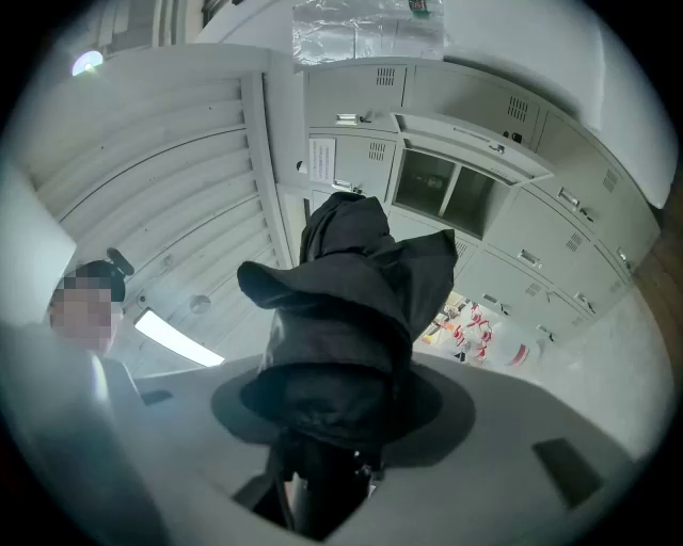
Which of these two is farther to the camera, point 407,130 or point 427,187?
point 427,187

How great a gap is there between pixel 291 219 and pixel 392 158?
60.91 inches

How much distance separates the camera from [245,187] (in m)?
1.46

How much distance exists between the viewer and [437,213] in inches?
25.29

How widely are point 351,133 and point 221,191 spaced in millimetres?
1407

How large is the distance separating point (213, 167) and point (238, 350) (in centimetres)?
263.2

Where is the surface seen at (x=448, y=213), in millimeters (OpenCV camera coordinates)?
(518, -274, 669)

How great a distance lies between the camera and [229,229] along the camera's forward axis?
1.52 meters

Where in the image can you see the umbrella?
(347, 321)

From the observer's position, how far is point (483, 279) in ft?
2.03

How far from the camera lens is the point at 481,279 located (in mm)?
626

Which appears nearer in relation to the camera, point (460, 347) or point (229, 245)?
point (460, 347)

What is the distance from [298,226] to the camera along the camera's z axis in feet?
6.62

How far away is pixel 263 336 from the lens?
2764 millimetres

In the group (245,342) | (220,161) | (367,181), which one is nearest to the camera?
(367,181)

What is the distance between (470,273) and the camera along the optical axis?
64.8 cm

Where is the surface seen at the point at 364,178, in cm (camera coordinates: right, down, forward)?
(10.3, -40.7, 65.3)

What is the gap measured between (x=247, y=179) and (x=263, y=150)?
36.4 centimetres
